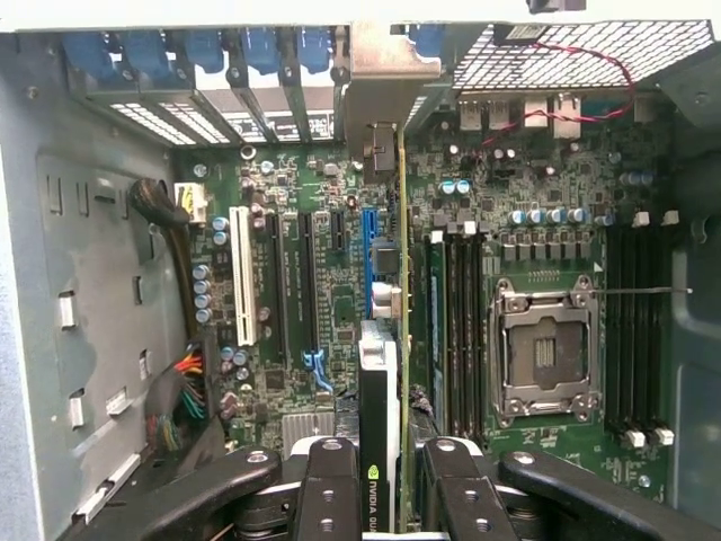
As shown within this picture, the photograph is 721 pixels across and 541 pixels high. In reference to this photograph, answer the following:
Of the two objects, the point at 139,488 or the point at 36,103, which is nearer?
the point at 36,103

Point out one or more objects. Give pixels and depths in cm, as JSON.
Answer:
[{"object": "gpu", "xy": [380, 395], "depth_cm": 12.4}, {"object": "motherboard", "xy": [541, 225], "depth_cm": 29.3}]

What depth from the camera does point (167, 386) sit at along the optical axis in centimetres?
22.8

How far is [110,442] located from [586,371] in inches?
11.23

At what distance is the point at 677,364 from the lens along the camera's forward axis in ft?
0.990

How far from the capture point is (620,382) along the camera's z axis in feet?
0.999

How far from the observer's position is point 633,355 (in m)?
0.304

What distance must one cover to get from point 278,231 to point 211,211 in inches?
1.79

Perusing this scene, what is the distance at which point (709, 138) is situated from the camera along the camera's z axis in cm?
26.2

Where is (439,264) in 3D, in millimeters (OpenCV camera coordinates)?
(48, -7, 267)

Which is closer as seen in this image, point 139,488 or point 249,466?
point 249,466

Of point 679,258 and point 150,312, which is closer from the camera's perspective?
point 150,312

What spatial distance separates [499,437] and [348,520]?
0.259 m

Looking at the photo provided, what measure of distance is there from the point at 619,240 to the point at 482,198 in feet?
0.320

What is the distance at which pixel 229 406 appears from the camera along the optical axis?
285mm

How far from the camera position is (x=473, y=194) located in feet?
0.950

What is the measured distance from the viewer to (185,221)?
0.776ft

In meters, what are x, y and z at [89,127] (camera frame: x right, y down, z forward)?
(-0.114, -0.062, 0.185)
